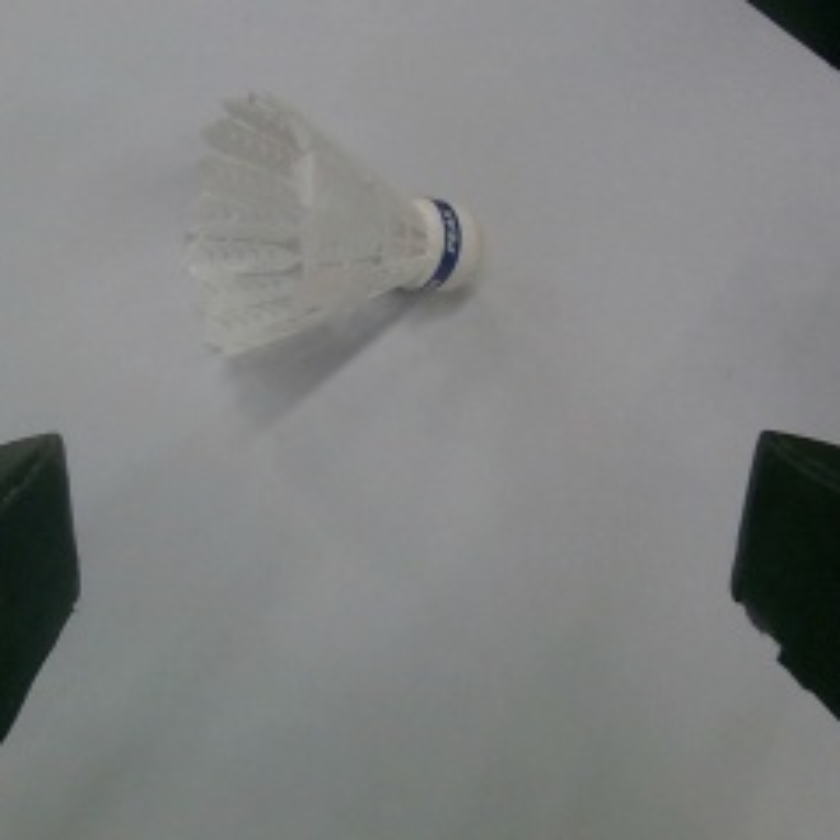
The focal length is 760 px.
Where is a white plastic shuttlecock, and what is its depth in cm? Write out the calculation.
Pixel: (306, 239)
Endpoints: (288, 106), (349, 307)
Size in pixels = sqrt((349 - 288)^2 + (307 - 106)^2) = 210 px
Physical size: about 4.8 cm
Depth = focal length * physical size / size in pixels = 760 * 4.8 / 210 = 17.4 cm
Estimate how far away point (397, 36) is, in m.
0.278
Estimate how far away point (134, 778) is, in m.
0.153
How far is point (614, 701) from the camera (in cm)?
18.6
